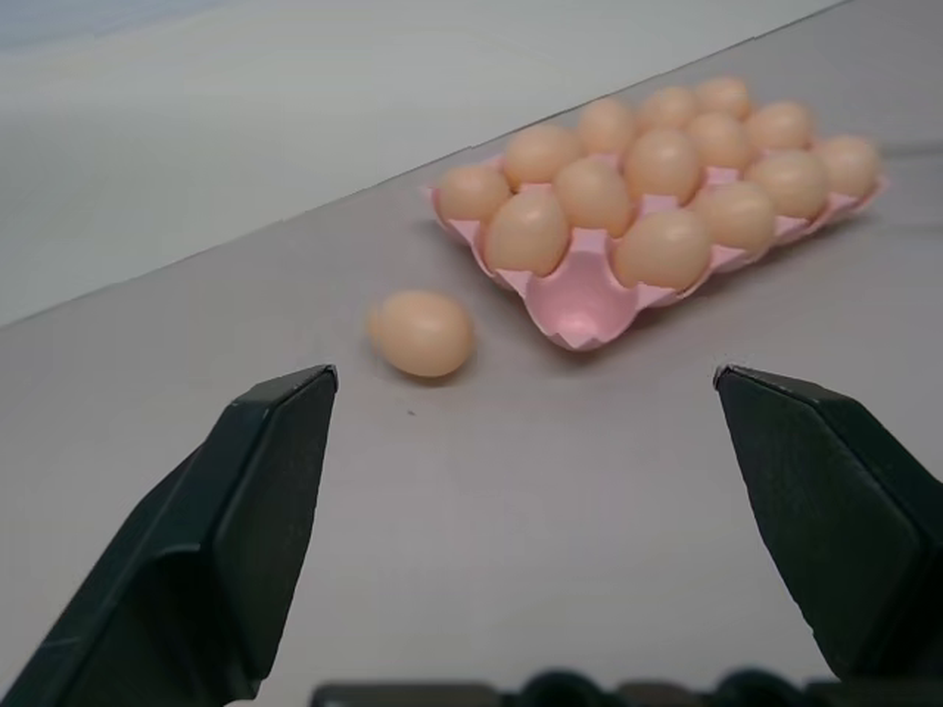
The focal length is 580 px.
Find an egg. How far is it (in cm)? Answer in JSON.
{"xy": [420, 330], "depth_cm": 23.9}
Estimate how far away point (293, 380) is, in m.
0.090
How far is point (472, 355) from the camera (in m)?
0.264
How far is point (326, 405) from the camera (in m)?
0.098
